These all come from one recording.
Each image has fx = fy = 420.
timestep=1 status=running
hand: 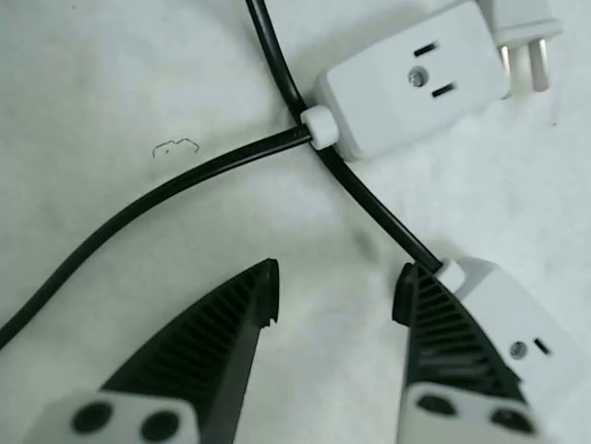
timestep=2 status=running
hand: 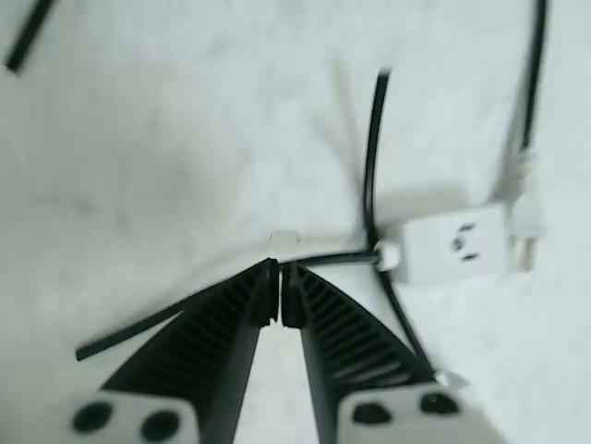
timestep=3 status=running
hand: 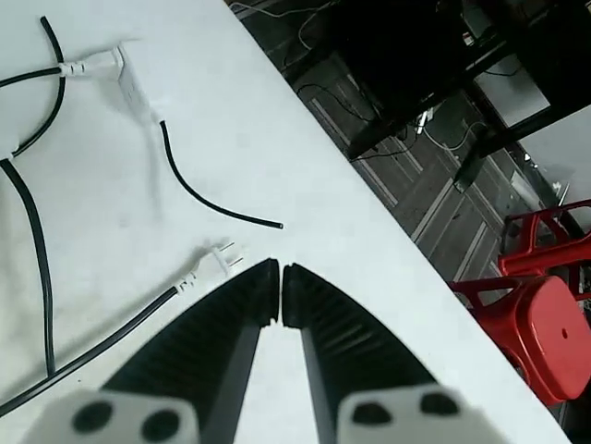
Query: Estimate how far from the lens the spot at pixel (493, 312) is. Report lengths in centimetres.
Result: Roughly 115.2 cm.
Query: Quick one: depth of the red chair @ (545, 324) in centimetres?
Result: Roughly 106.8 cm.
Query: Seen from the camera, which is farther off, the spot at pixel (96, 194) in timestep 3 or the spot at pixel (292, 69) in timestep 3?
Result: The spot at pixel (292, 69) in timestep 3.
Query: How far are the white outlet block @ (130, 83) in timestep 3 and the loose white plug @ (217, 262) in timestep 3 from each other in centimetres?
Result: Roughly 14.6 cm.
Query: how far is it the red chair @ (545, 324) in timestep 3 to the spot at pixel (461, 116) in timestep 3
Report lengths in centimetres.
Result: Roughly 129.3 cm.
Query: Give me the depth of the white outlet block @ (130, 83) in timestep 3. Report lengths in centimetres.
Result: Roughly 31.0 cm.
